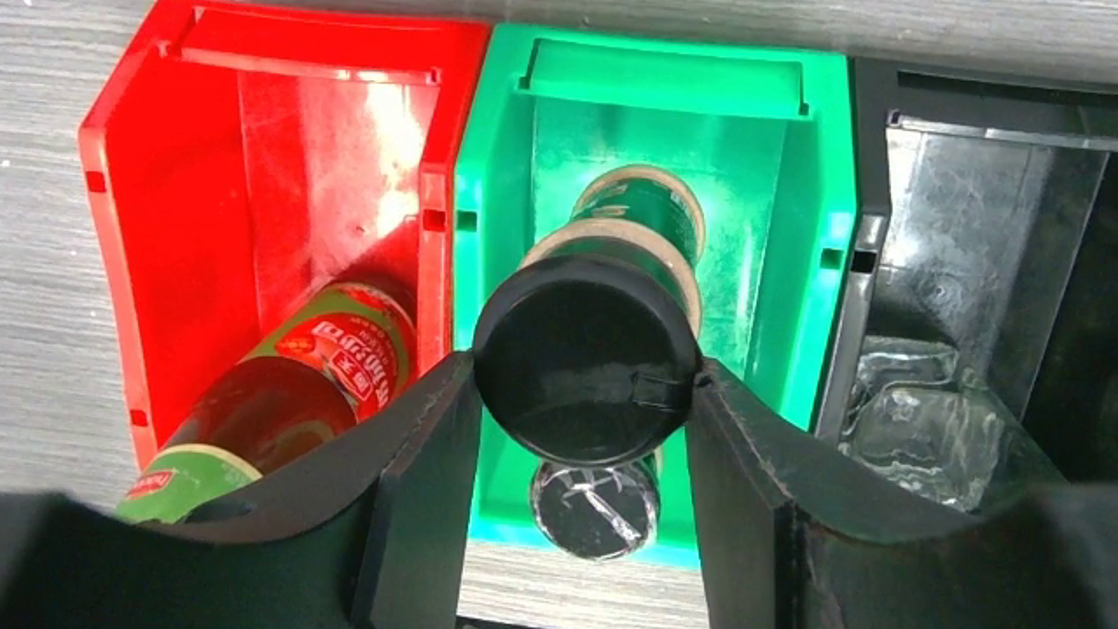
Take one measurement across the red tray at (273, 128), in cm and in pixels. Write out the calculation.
True size ≈ 11.9 cm
Edges: (96, 225), (449, 256)
Size in the image = sqrt((449 - 96)^2 + (256 - 225)^2) = 354 px
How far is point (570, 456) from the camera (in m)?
0.139
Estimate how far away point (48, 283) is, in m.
0.347
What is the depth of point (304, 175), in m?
0.315
